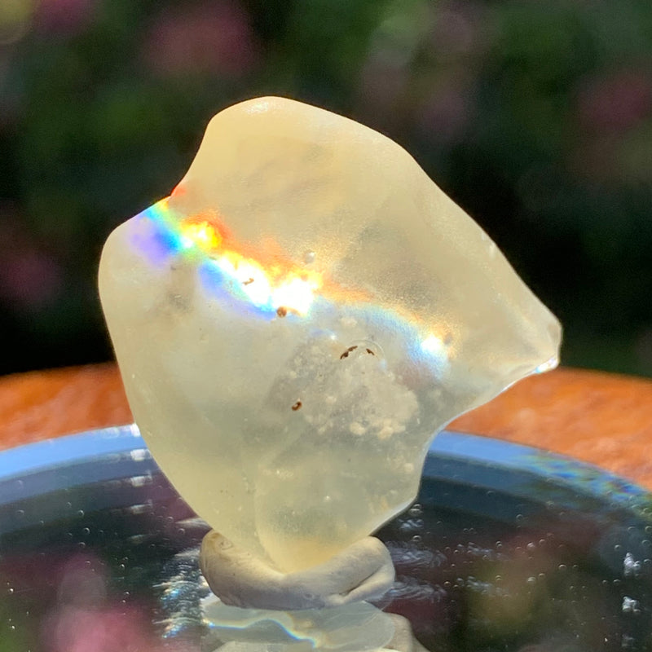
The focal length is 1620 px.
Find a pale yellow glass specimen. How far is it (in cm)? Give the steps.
Position in the image: (308, 326)
Endpoints: (295, 567), (321, 111)
Apparent size = sqrt((321 - 295)^2 + (567 - 111)^2) = 457 px
Physical size: about 2.5 cm
Distance from the camera = focal length * physical size / apparent size = 1620 * 2.5 / 457 = 8.9 cm
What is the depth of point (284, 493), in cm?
9.0
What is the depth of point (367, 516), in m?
0.091
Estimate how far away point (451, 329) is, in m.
0.088
